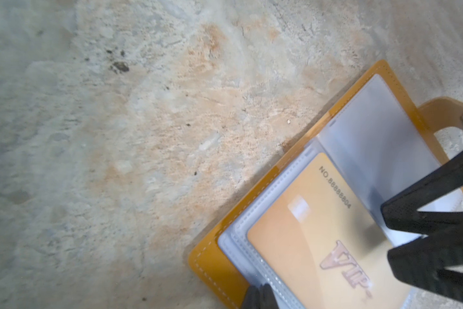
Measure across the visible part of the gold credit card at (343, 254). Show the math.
Physical size ≈ 5.7 cm
Opposite edges: (295, 295), (378, 226)
Apparent size = √((378 - 295)² + (295 - 226)²) = 108 px
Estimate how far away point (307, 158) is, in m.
0.11
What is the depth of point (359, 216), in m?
0.11
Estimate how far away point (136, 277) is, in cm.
8.7
